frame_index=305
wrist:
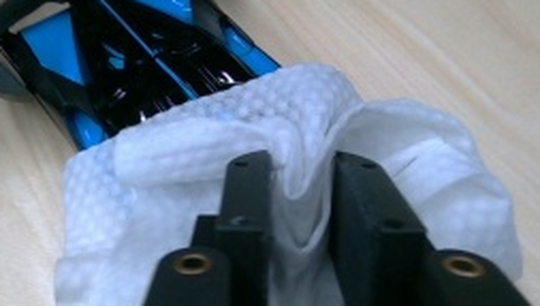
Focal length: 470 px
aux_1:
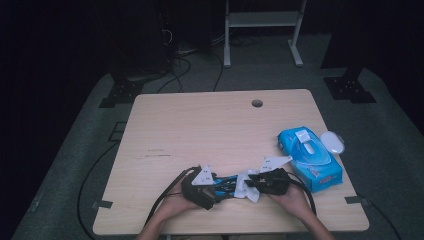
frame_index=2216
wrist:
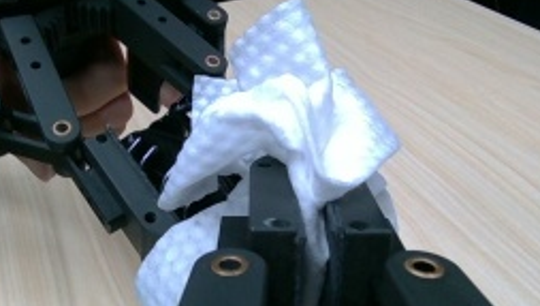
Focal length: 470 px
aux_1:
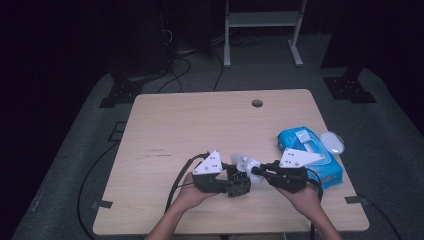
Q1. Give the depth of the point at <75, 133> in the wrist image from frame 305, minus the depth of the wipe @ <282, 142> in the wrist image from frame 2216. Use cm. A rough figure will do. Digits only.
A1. 5

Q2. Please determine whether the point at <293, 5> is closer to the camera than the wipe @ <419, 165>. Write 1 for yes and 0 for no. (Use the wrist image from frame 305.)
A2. 0

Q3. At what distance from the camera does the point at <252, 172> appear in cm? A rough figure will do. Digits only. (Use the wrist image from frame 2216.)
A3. 9

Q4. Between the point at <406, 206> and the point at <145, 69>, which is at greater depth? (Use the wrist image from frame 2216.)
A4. point at <406, 206>

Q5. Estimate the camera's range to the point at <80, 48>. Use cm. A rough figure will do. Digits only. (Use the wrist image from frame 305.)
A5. 14

